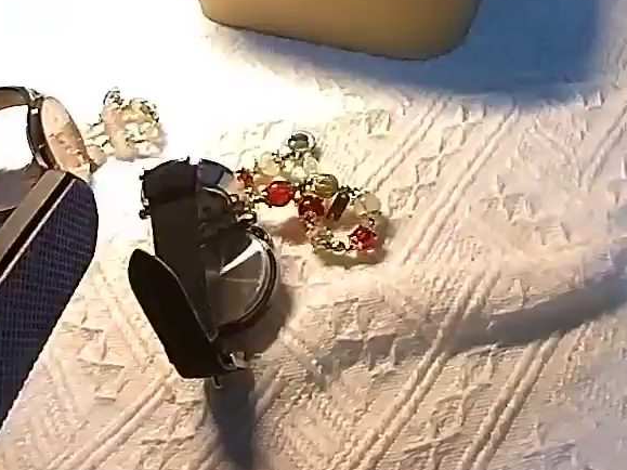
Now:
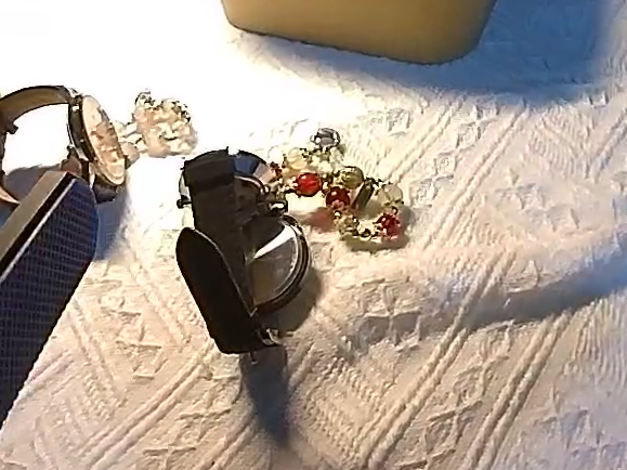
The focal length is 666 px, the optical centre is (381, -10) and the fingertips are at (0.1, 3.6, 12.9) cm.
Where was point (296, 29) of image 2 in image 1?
[273, 23]
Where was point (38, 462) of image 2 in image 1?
out of view
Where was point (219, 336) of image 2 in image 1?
[177, 360]
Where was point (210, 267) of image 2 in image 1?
[163, 289]
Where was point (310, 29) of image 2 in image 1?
[288, 23]
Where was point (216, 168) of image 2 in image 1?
[175, 179]
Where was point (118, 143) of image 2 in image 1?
[84, 146]
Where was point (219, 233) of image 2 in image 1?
[178, 250]
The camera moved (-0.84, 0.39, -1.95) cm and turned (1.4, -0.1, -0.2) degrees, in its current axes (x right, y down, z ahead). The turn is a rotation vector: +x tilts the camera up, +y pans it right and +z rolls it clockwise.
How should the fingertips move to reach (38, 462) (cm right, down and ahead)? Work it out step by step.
In image 1: out of view, so can't triangulate
Depth by eye ~ 15.6 cm
Right of the camera ~ -11.3 cm
Down from the camera ~ 15.6 cm
Offset = (right, down, depth) - fingertips = (-11.3, 15.6, 15.6) - (0.1, 3.6, 12.9) = (-11.4, 12.0, 2.7) cm
Would closing now pinch that exact spot? no
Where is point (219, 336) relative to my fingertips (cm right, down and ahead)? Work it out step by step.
In image 1: (177, 360)
Lens distortion: too large to triangulate
Depth by eye ~ 18.2 cm
Right of the camera ~ -5.0 cm
Down from the camera ~ 10.7 cm
Offset = (right, down, depth) - fingertips = (-5.0, 10.7, 18.2) - (0.1, 3.6, 12.9) = (-5.1, 7.1, 5.3) cm
Would closing now pinch that exact spot? no
